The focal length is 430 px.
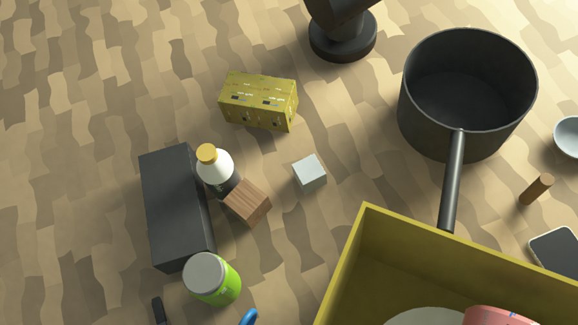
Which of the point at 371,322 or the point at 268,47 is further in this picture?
the point at 268,47

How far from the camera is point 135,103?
856 mm

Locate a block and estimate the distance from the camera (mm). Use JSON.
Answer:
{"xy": [248, 203], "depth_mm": 681}

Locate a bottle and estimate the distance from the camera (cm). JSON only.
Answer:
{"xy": [217, 170], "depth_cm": 64.4}

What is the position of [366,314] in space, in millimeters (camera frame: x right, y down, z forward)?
(115, 225, 637)

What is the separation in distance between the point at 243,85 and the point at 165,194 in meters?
0.232

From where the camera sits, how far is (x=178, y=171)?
705 millimetres

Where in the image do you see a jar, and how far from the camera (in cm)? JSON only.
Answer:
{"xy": [211, 279], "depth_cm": 57.4}

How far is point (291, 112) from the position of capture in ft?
2.543

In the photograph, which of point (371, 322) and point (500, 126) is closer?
point (371, 322)

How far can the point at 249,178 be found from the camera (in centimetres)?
75.7

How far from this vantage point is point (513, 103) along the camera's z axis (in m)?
0.732

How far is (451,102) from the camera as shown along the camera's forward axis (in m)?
0.775

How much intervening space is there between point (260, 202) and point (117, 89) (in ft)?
1.379

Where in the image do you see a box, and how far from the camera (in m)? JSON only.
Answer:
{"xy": [175, 207], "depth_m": 0.678}

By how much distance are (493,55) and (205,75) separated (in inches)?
21.01

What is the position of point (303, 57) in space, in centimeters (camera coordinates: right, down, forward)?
(2.9, -21.0, 86.0)

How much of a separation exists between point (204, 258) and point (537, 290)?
16.06 inches

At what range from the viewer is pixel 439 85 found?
0.793 metres

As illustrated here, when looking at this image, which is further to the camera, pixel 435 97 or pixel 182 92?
pixel 182 92

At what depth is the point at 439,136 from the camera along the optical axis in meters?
0.662
